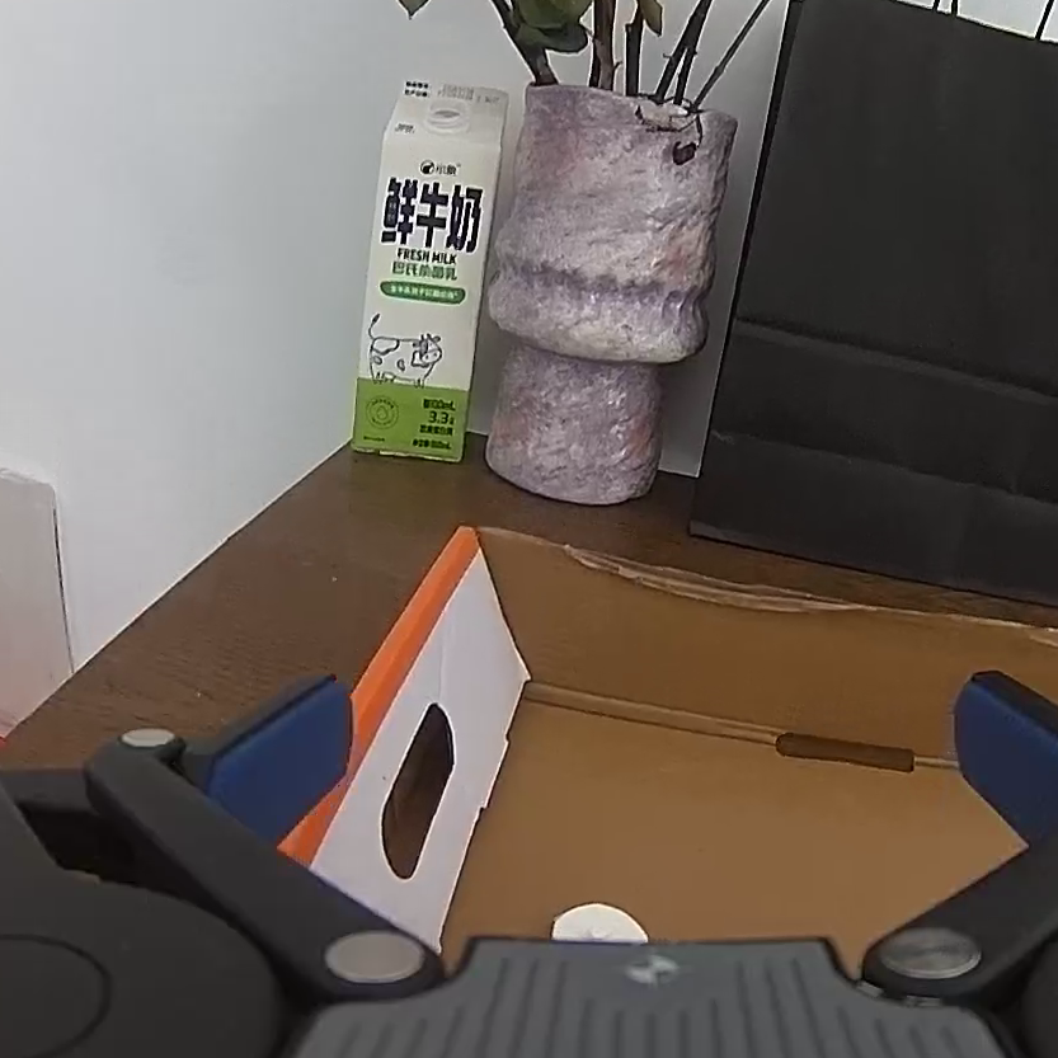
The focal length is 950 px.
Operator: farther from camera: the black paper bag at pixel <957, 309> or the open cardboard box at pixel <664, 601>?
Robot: the black paper bag
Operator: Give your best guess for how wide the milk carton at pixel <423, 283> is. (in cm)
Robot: about 7.2 centimetres
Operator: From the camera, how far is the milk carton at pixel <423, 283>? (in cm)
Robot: about 56.0 centimetres
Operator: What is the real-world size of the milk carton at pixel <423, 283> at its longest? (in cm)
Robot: about 23.5 centimetres
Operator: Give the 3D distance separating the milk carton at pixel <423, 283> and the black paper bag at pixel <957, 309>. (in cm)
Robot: about 31.5 centimetres
